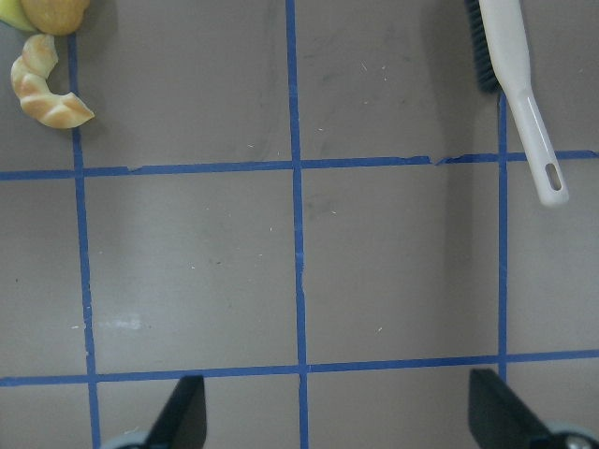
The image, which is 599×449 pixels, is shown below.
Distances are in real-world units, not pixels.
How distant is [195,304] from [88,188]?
17.7 centimetres

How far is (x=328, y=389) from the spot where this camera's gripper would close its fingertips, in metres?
0.378

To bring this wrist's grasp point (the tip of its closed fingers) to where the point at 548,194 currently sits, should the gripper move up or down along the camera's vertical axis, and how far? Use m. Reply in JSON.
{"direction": "up", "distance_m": 0.088}

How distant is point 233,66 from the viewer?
481 millimetres

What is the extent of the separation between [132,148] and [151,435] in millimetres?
427

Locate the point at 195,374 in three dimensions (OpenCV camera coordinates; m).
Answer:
(-0.127, 0.178, 0.520)

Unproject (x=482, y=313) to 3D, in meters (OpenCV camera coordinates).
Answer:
(0.214, 0.103, 0.510)

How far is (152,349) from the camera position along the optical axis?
0.503m

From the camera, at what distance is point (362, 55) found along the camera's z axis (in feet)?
1.588

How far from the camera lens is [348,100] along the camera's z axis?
487mm

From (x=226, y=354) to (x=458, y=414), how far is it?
287 millimetres

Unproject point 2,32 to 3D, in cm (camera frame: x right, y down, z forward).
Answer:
(-33.0, -21.5, 47.7)

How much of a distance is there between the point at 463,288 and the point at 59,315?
46.8 cm

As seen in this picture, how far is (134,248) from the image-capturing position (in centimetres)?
49.3

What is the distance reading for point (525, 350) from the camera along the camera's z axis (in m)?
0.515

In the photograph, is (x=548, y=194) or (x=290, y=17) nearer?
(x=548, y=194)

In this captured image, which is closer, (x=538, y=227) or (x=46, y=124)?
(x=46, y=124)

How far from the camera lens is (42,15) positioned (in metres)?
0.437

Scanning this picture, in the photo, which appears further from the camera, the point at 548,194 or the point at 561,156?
the point at 561,156

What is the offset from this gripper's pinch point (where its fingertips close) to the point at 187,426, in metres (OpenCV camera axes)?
(-0.044, -0.001, -0.037)

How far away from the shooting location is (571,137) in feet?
1.631

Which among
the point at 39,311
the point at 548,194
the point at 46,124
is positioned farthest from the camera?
the point at 39,311

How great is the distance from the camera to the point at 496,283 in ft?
1.667

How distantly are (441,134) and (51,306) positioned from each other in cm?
48.6

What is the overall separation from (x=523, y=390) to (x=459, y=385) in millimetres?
80

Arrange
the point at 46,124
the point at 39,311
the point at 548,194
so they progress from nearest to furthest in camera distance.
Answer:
the point at 548,194
the point at 46,124
the point at 39,311

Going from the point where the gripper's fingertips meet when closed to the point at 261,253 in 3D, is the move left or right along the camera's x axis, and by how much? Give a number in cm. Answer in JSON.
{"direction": "left", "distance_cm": 5.7}
